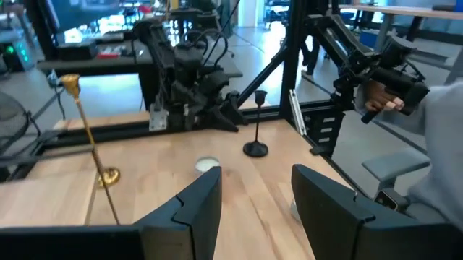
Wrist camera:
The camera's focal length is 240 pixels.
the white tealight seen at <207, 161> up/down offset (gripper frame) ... 197 mm down
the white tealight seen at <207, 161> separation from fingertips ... 450 mm
